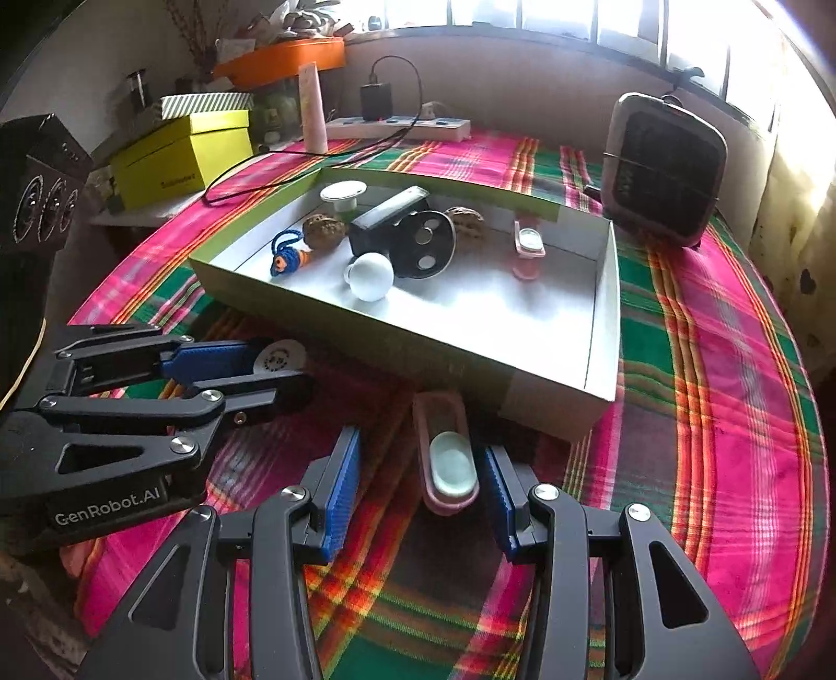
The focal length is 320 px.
**Question:** Does a 1 centimeter opening suffice to grasp the white ball near <370, 277> across its width? (Y/N)
**Answer:** N

**Question:** Now determine: the white ball near <370, 277> or the yellow box near <178, 159>, which is farther from the camera?
**Answer:** The more distant is the yellow box.

